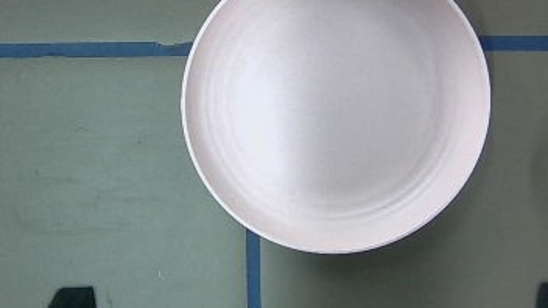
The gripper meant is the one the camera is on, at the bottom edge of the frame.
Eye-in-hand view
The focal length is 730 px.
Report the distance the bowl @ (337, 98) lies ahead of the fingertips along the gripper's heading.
13.2 in
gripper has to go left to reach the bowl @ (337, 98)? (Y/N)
N
